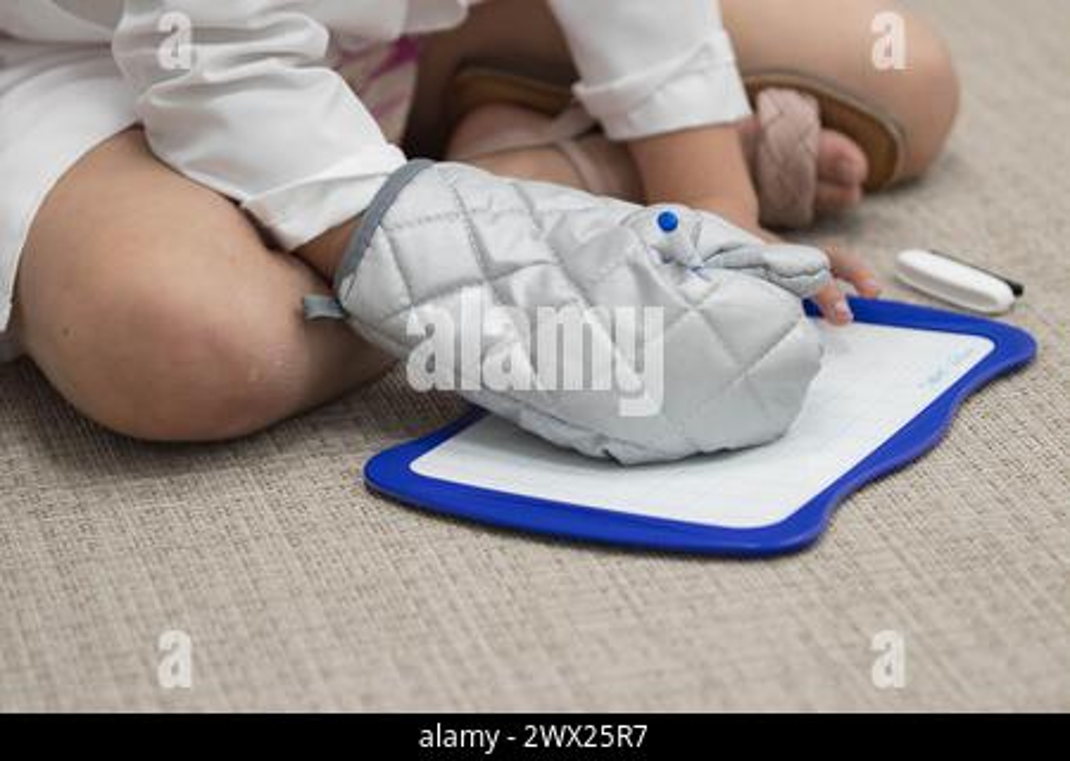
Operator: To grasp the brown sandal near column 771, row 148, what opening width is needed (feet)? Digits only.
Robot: 0.3
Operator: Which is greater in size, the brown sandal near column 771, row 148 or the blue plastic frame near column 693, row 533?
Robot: blue plastic frame
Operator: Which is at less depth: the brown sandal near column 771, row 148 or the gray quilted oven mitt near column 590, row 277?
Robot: gray quilted oven mitt
